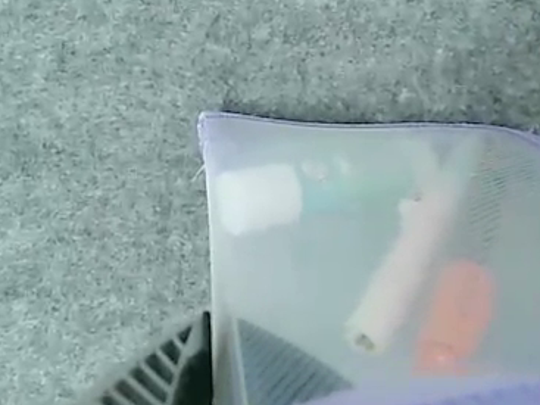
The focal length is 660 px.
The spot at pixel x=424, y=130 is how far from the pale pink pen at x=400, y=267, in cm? 6.5
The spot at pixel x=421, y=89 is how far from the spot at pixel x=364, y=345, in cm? 12.4
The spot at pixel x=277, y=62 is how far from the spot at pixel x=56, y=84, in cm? 9.5
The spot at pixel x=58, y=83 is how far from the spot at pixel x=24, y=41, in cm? 2.5
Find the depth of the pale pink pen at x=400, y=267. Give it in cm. 20.1
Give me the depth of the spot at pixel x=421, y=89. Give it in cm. 27.5
